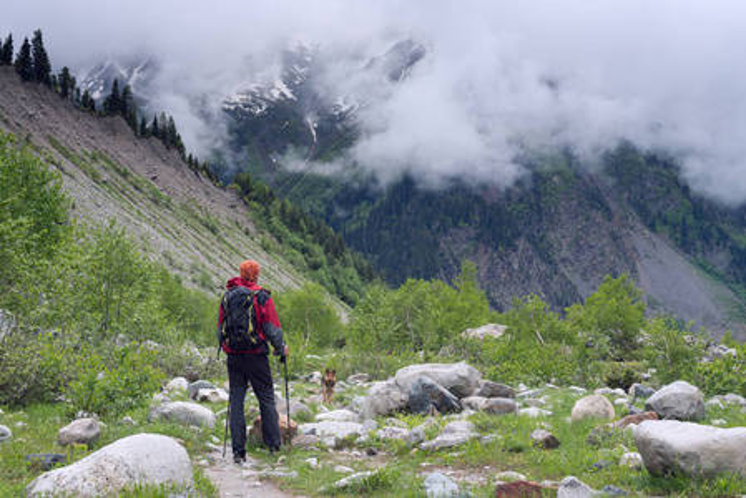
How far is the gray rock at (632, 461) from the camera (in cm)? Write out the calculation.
Opposite edges: (618, 462), (643, 462)
True size ≈ 37.2 cm
Apparent size = 643 − 618 = 25 px
Focal length ≈ 530 px
Distance from the camera = focal length × true size / apparent size = 530 × 37.2 / 25 = 788.6 cm
